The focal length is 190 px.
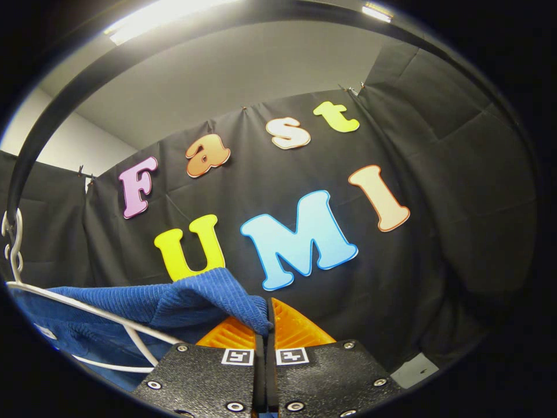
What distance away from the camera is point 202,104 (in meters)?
1.768

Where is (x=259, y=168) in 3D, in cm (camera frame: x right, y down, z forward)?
(-7.9, -19.6, 77.4)

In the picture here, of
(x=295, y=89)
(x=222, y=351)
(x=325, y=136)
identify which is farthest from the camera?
(x=295, y=89)

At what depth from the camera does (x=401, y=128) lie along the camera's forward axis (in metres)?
0.670

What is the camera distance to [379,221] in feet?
2.183

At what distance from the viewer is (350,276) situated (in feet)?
2.007

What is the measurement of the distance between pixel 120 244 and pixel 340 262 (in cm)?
99.4

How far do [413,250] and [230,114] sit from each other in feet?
3.921

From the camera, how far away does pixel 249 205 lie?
2.417 feet

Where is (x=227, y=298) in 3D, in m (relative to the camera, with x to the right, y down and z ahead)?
(-0.033, 0.068, 0.109)

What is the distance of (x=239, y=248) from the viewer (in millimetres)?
691

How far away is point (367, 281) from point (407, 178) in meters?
0.533

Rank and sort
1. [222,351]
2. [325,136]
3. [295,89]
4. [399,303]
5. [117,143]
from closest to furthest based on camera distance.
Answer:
[222,351]
[399,303]
[325,136]
[117,143]
[295,89]

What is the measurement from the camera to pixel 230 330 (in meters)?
0.090

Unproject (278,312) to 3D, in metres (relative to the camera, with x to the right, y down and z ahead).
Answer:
(0.002, 0.085, 0.116)

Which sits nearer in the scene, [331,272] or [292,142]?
[331,272]

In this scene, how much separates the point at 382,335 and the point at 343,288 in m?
0.371

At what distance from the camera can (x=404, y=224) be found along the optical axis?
0.654 metres

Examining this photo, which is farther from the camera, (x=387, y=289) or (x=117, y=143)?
(x=117, y=143)

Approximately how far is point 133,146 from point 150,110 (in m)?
0.706

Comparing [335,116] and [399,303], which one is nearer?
[399,303]

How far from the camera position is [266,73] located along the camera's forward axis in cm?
157.9

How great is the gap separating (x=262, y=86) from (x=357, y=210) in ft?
6.802
